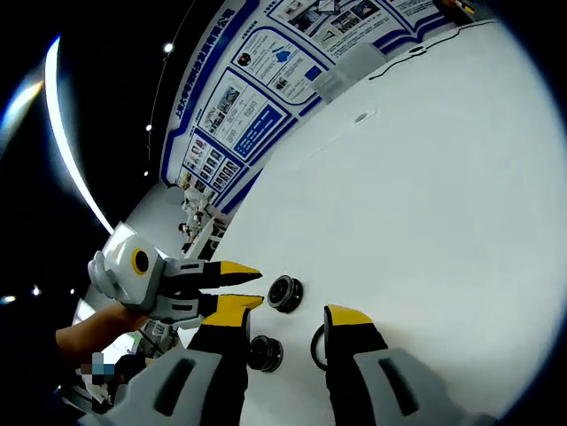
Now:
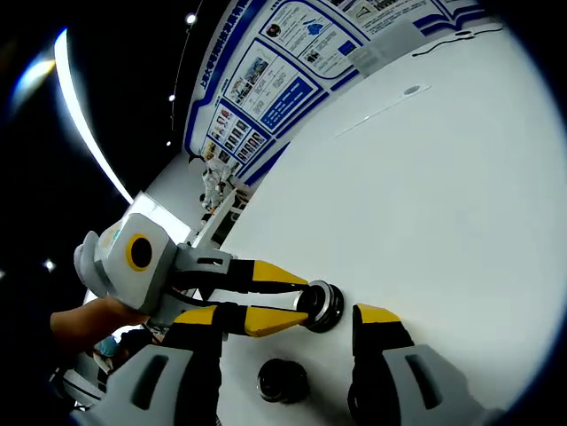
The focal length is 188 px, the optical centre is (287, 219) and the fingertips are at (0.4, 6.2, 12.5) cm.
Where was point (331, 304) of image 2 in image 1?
[292, 291]
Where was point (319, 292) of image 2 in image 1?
[283, 283]
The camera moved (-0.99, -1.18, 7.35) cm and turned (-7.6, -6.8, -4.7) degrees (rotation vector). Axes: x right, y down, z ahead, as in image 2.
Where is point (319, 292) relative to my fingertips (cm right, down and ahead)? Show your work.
In image 1: (283, 283)
Lens distortion: small
With the camera's turn undone = (283, 283) rotated by (7.6, 6.8, 4.7) degrees = (301, 257)
Shift in y = 257 - 292 = -35 px
Pixels from centre = 257 - 219 = 38 px
Depth = (focal length * move down - pixels from centre * move ahead) / shift = (188 * (-1.18) - 38 * 7.35) / (-35) = (-221.84 - 279.3) / (-35) = -501.14 / (-35) = 14.3 cm
Right of the camera ≈ 2.6 cm
Down from the camera ≈ 5.9 cm
Offset = (right, down, depth) - fingertips = (2.6, 5.9, 14.3) - (0.4, 6.2, 12.5) = (2.2, -0.3, 1.8) cm
Between the fingers? no
